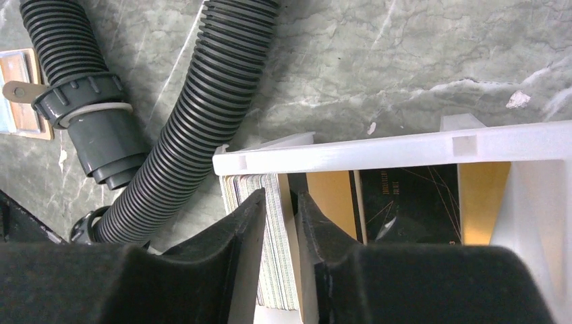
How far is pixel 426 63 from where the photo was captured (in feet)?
0.533

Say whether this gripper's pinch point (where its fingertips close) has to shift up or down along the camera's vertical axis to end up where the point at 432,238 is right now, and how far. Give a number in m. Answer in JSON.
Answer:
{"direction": "down", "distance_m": 0.028}

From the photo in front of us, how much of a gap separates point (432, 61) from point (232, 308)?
0.158 metres

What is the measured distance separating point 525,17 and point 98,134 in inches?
11.50

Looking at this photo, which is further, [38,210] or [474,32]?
[38,210]

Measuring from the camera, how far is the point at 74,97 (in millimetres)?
231

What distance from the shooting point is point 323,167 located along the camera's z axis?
0.391 ft

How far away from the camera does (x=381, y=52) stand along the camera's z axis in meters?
0.171

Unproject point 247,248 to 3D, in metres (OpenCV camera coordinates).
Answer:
(-0.013, 0.027, 0.089)

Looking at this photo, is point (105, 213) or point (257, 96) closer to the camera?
point (257, 96)

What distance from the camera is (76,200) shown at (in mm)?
358

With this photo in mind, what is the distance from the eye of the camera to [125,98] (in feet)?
0.896

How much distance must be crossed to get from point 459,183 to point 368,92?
7.3cm

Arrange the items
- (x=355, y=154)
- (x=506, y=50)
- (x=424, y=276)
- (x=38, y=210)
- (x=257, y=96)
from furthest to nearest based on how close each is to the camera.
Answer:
(x=38, y=210) → (x=257, y=96) → (x=506, y=50) → (x=355, y=154) → (x=424, y=276)

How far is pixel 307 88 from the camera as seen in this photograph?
0.643ft

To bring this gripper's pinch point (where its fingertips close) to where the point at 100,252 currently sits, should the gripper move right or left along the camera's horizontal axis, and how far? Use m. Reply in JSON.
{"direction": "left", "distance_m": 0.016}

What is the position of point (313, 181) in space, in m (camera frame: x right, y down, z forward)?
(0.012, 0.012, 0.163)

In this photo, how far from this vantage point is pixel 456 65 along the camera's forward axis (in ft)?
0.513

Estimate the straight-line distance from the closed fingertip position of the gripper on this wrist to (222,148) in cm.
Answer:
7.5

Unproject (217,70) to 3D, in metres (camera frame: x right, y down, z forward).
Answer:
(-0.045, -0.055, 0.178)

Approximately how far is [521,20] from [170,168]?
0.731ft

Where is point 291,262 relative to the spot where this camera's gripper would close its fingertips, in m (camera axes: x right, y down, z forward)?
(0.006, 0.039, 0.015)

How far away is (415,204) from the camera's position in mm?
175

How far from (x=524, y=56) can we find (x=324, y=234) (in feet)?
0.459

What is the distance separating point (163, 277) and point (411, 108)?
164mm

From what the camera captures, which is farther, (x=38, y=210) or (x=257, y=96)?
(x=38, y=210)

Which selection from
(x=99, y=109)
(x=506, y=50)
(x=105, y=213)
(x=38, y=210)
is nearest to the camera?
(x=506, y=50)
